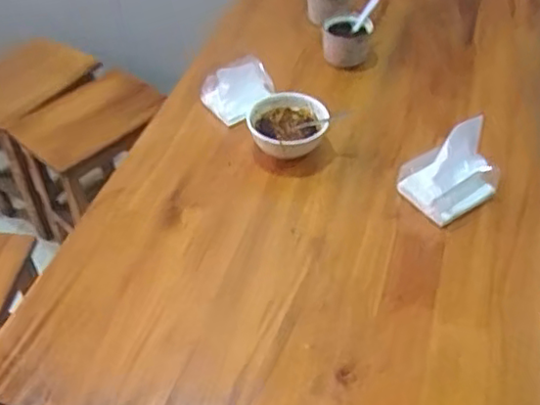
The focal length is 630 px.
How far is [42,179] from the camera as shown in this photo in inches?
63.55

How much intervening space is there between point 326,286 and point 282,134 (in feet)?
0.822

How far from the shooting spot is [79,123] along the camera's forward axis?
1.446 meters

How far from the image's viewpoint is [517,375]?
0.694 metres

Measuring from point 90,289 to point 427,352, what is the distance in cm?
40.3

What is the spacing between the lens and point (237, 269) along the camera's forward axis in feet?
2.599

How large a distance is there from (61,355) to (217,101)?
18.06 inches

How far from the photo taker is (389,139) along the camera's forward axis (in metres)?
0.953

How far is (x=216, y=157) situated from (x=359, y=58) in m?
0.327

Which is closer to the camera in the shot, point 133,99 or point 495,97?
point 495,97

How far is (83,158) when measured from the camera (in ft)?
4.510

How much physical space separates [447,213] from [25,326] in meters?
0.547

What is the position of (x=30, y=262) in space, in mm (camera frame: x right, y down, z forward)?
(-448, 113, 1171)

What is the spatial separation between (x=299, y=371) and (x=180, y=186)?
32.4 cm

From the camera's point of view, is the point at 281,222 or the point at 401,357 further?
the point at 281,222

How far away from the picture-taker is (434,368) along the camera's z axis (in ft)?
2.283

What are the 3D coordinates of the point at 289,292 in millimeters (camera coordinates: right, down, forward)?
(23, 109, 761)

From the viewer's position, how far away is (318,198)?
868 millimetres

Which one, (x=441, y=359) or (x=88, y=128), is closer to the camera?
(x=441, y=359)

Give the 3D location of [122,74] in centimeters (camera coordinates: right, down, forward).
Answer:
(-36.0, -31.3, 153.8)

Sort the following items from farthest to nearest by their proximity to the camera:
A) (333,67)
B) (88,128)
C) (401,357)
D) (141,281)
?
(88,128), (333,67), (141,281), (401,357)

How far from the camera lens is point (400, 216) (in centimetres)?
85.5

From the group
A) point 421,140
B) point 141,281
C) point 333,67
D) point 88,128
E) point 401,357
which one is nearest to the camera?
point 401,357
